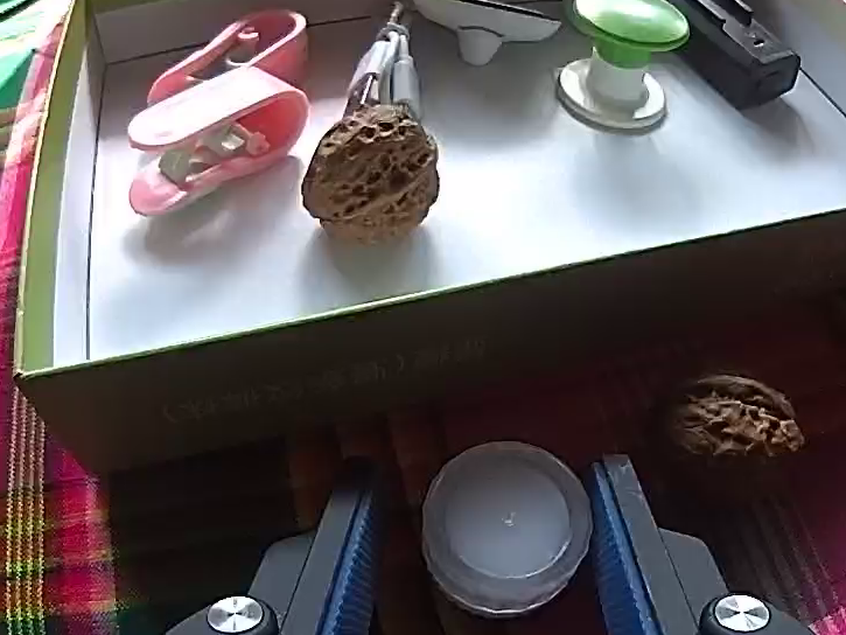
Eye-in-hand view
**Question:** Which side of the frame, left or right, would you cut away to lose the green lid at <629, 25> while keeping the walnut at <369, 182>?
(A) left
(B) right
**Answer:** B

**Question:** If every pixel's x is replaced by image width minus x, does the walnut at <369, 182> then sit to the right or left of the green lid at <629, 25>?
(A) left
(B) right
**Answer:** B

